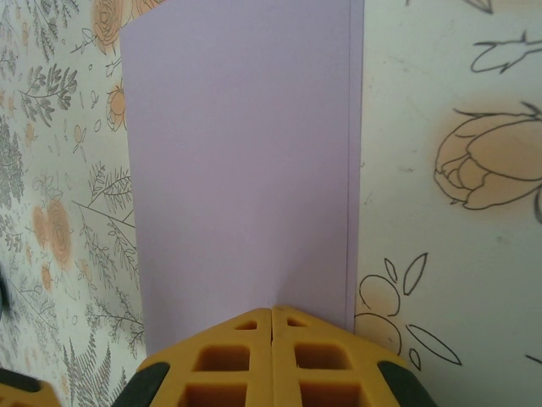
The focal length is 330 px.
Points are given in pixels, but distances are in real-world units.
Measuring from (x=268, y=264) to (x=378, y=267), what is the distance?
3.2cm

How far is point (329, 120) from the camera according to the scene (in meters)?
0.08

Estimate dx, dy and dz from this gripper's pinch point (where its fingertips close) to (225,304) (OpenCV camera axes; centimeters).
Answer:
(-1.6, -0.1, 1.6)

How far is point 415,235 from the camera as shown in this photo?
2.64 inches

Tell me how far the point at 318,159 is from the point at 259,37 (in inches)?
1.43

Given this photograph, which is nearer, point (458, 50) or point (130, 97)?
point (458, 50)

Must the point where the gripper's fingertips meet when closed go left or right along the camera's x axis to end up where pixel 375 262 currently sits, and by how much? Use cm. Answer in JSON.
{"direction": "right", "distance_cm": 2.2}

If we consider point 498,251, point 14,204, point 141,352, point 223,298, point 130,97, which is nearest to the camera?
point 498,251

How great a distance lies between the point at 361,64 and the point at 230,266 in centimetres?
6.8

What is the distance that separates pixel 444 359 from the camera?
0.217 feet

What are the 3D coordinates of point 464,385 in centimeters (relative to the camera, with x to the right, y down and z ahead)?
(3.7, 3.5, 6.4)

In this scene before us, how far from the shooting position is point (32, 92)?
0.22m

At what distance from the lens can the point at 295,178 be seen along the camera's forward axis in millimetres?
85

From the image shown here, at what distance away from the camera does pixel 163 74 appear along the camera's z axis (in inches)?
4.60

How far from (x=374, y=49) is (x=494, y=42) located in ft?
0.07

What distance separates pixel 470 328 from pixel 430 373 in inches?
0.54

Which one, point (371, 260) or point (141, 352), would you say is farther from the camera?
point (141, 352)

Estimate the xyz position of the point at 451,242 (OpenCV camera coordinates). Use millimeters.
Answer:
(34, 8, 63)

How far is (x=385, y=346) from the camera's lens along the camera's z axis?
0.07 metres

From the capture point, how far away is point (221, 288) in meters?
0.11

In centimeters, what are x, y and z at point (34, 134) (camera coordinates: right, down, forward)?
(-16.1, -4.6, 22.4)

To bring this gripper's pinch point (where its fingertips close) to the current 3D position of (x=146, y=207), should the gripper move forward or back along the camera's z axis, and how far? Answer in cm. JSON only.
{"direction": "forward", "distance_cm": 4.2}

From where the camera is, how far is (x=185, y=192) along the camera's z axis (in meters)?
0.12

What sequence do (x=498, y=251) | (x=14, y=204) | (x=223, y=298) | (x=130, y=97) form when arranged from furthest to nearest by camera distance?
(x=14, y=204) > (x=130, y=97) > (x=223, y=298) > (x=498, y=251)

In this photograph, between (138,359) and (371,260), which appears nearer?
(371,260)

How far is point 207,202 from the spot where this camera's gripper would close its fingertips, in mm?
43

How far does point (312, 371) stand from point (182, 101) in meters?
0.09
